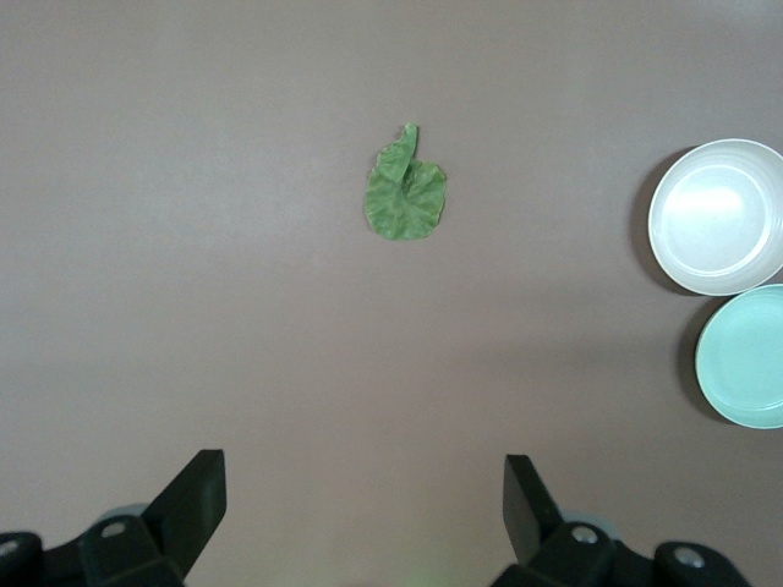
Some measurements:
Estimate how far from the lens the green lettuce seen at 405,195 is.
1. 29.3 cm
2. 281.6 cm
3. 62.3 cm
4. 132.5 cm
3. 62.3 cm
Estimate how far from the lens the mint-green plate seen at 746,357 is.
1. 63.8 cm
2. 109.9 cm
1. 63.8 cm
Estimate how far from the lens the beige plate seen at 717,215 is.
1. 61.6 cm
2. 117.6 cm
1. 61.6 cm
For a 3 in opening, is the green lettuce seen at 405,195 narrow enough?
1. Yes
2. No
2. No
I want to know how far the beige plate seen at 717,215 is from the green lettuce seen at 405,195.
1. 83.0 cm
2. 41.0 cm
2. 41.0 cm
